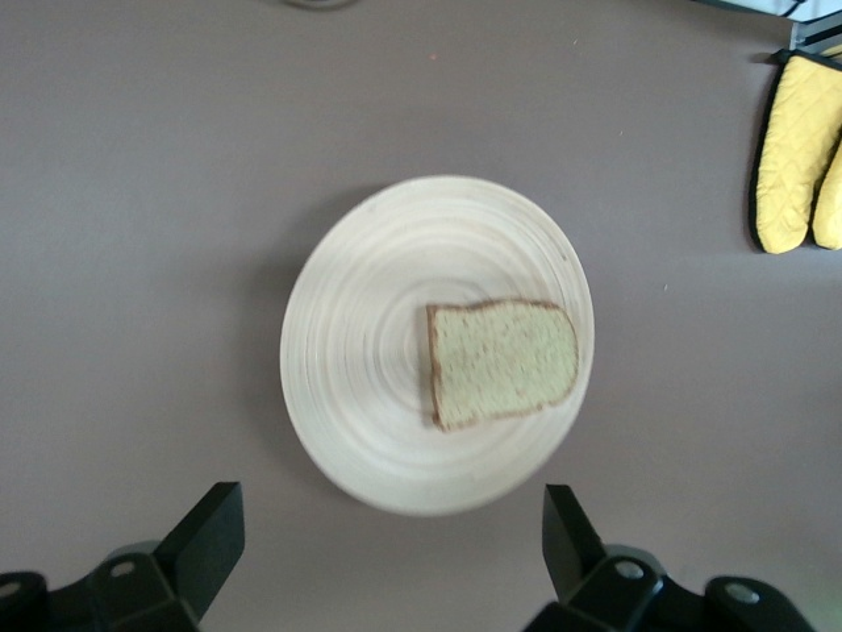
Determine which object is narrower in real life: the plate at (461, 240) or the bread at (504, 356).
A. the plate B. the bread
B
Considering the location of the bread at (504, 356), what displacement along the camera's left/right, up/down and forward/back would the plate at (461, 240) need to reach it?
A. right by 42 mm, down by 106 mm and forward by 18 mm B. left by 42 mm, down by 106 mm and forward by 18 mm C. left by 42 mm, up by 106 mm and forward by 18 mm D. right by 42 mm, up by 106 mm and forward by 18 mm
A
